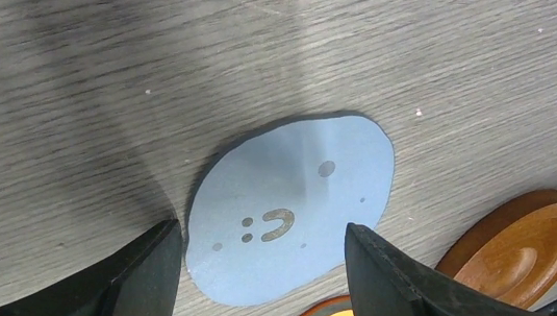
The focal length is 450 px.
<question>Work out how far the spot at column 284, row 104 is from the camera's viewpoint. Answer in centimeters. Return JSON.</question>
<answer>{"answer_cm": 14}</answer>
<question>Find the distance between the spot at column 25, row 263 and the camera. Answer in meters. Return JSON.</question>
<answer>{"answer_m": 0.13}</answer>
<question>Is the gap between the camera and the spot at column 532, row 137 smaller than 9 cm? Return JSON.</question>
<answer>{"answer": false}</answer>
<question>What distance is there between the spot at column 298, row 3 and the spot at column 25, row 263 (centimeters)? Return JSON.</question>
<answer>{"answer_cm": 11}</answer>
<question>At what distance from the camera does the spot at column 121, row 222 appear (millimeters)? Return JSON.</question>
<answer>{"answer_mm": 139}</answer>
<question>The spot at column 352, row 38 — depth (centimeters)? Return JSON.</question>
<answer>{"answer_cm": 14}</answer>
